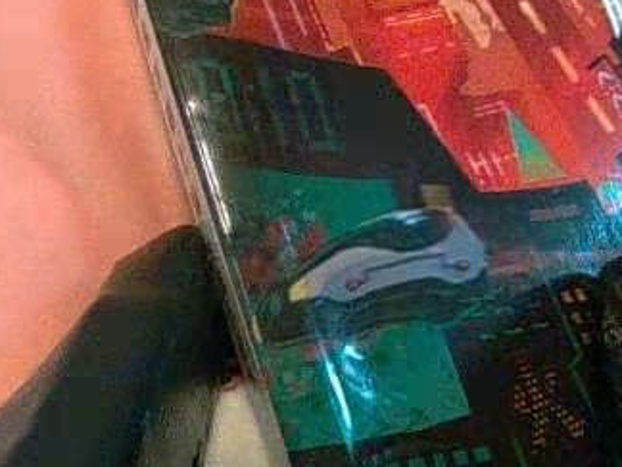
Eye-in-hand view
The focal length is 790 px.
How far are the spot at pixel (283, 122) and the spot at pixel (461, 371) from each other? I need it in cm.
3.6 centimetres
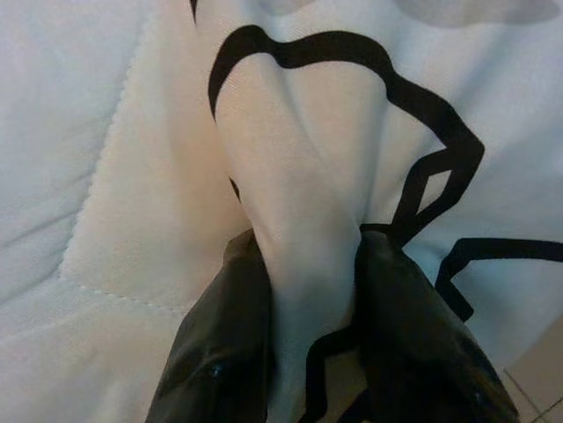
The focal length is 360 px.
How far are the spot at pixel (373, 166) and the spot at pixel (348, 322) from each other? I need it in cm.
3.5 centimetres
